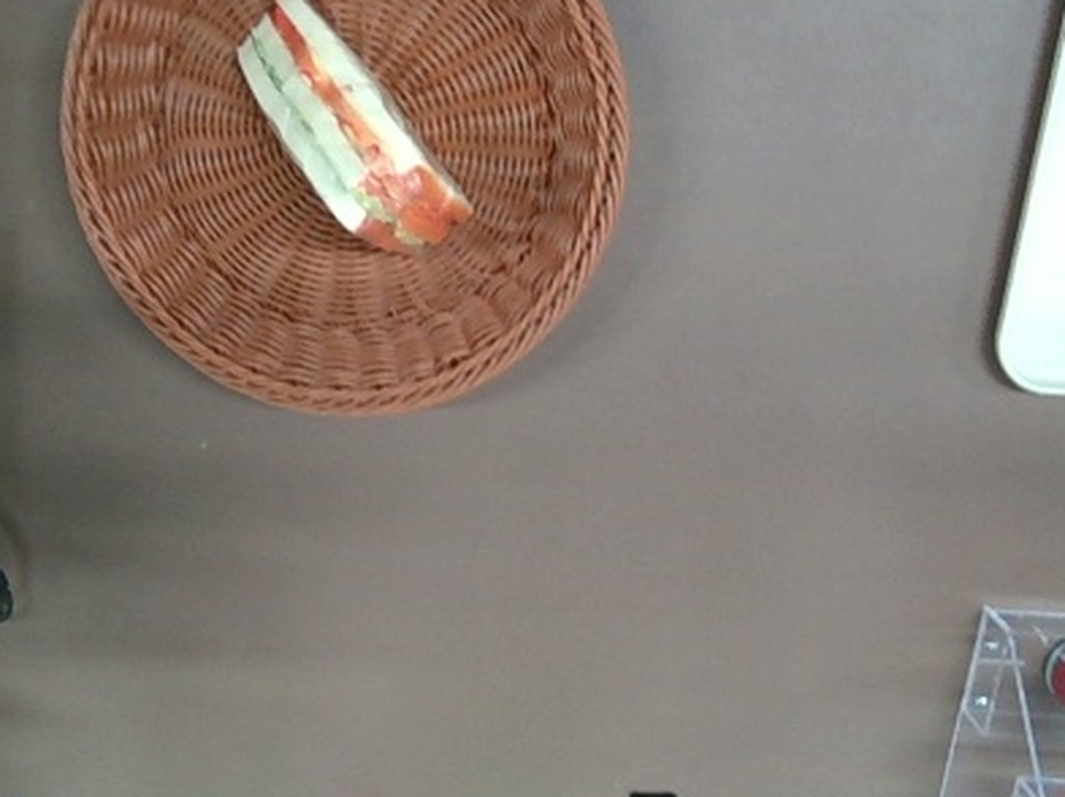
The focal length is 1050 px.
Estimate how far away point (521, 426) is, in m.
0.641
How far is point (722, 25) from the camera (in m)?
0.583
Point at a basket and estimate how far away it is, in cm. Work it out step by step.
Position in the image: (172, 250)
Opposite edges: (60, 121), (627, 121)
Span in the image = 627 - 60 = 567 px
True span: about 29.7 cm
Depth = focal length * true span / span in the image = 1050 * 29.7 / 567 = 55.0 cm
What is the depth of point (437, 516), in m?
0.657
